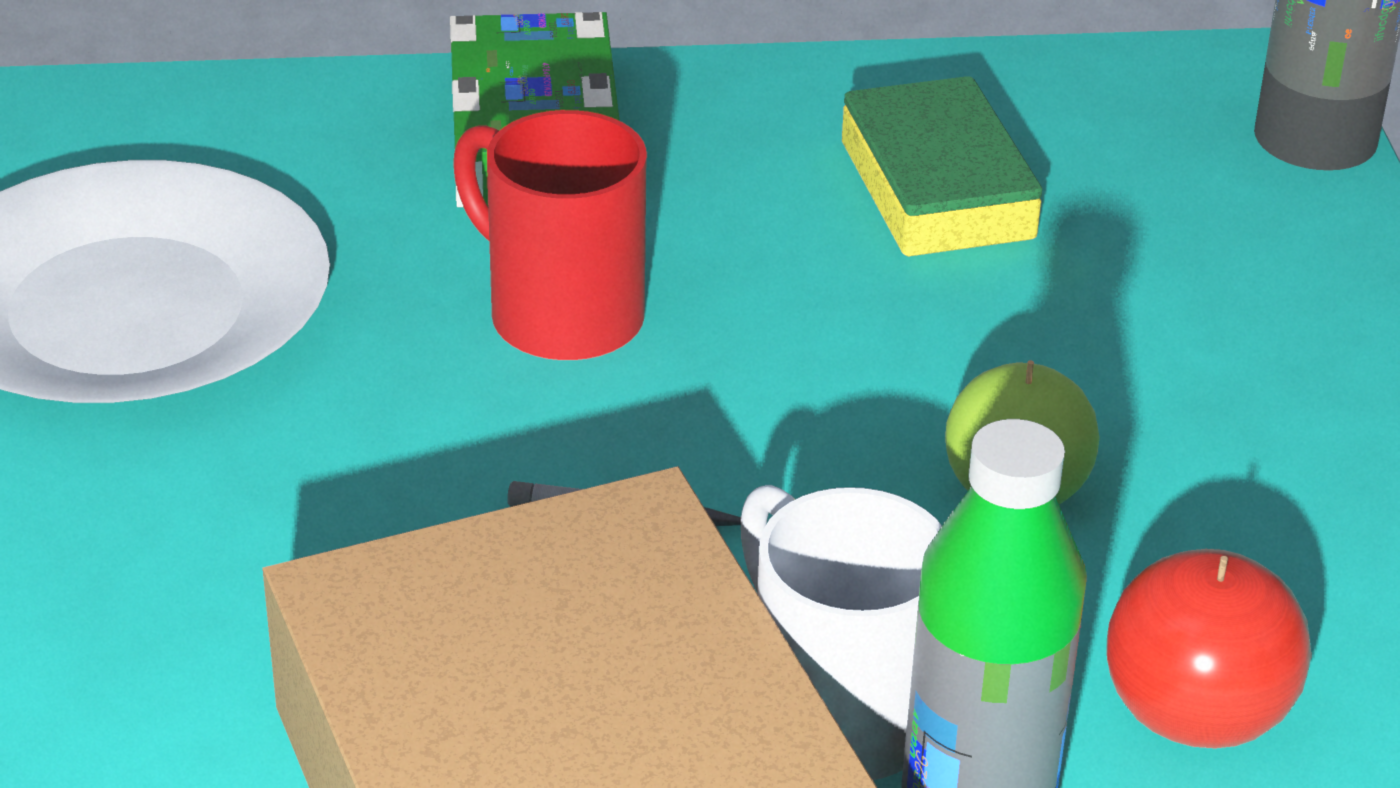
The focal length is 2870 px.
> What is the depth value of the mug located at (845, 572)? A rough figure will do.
1.1m
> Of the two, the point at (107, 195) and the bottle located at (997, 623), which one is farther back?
the point at (107, 195)
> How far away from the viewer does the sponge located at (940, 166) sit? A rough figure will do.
1.3m
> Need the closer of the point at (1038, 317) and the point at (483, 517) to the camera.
the point at (483, 517)
